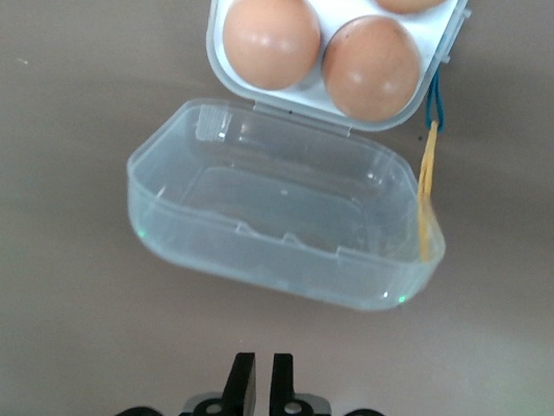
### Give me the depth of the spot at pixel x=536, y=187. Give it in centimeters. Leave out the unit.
24.2

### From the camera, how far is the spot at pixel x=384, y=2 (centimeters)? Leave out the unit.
15.6

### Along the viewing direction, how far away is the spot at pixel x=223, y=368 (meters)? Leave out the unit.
0.372

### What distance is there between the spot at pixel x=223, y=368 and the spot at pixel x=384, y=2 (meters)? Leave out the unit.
0.328

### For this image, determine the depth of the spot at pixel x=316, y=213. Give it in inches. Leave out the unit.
9.9

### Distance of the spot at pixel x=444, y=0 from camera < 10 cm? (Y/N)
N

